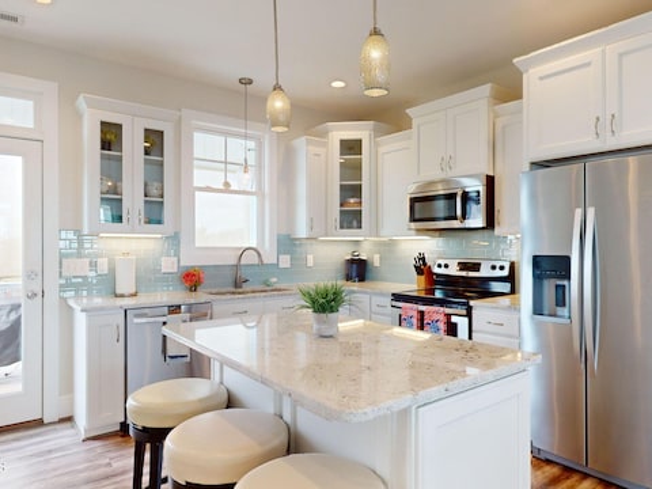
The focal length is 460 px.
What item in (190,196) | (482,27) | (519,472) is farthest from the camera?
(190,196)

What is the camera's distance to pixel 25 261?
336cm

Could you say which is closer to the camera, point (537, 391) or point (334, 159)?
point (537, 391)

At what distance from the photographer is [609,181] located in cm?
240

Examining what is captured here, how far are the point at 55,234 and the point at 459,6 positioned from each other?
3175 millimetres

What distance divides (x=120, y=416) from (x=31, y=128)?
7.03ft

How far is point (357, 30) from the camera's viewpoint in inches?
122

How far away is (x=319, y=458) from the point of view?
1389mm

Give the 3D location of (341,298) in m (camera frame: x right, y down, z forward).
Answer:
(0.06, 0.22, 1.88)

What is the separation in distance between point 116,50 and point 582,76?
316 cm

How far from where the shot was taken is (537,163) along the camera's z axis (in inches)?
115

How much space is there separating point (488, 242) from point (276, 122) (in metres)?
2.43

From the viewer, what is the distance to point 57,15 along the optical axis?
9.62ft

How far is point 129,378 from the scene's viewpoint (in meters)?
3.23

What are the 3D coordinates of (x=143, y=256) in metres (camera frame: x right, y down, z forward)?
(-1.49, 0.09, 3.83)

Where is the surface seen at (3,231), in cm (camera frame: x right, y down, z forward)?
(-225, -9, 330)

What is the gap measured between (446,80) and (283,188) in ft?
5.95

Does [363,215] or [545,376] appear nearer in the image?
[545,376]

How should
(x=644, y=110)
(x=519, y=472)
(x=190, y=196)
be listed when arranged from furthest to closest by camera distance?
(x=190, y=196) > (x=644, y=110) > (x=519, y=472)

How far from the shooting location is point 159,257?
12.8 feet

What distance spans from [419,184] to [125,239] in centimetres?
246

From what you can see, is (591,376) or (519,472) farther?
(591,376)

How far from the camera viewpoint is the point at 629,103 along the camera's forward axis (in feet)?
7.98
